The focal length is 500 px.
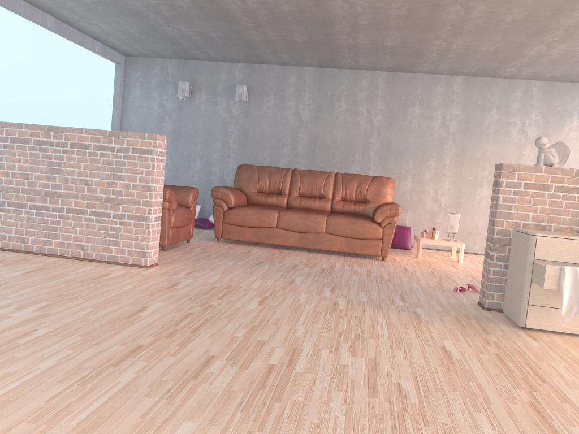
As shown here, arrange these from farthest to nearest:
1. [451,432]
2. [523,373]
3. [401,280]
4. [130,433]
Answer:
1. [401,280]
2. [523,373]
3. [451,432]
4. [130,433]

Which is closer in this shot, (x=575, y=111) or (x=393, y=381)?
(x=393, y=381)

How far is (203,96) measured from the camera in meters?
7.57

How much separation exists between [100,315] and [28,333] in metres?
0.41

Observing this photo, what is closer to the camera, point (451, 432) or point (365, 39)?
point (451, 432)

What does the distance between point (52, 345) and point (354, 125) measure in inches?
228

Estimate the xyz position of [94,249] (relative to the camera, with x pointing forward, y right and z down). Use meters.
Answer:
(4.03, -1.56, 0.26)

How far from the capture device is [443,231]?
7.15m

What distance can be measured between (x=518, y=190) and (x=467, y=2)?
187 cm

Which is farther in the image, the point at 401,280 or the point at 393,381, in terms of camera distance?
the point at 401,280

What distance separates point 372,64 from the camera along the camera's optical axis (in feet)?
22.4

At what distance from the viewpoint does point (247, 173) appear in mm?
6513

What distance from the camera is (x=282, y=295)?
3474 millimetres

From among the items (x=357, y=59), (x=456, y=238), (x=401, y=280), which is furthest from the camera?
(x=456, y=238)

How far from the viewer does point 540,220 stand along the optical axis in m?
3.50

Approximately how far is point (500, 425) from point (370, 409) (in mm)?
455

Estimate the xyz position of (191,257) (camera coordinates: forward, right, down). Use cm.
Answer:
(464, -91, 38)

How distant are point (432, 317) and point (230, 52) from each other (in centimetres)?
499

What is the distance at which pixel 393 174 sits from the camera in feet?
23.7

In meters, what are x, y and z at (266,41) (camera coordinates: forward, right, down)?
(6.16, -0.29, -2.16)

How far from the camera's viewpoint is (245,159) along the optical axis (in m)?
7.53

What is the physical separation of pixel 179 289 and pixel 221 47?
14.0 ft

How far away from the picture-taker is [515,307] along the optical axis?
3.25 m
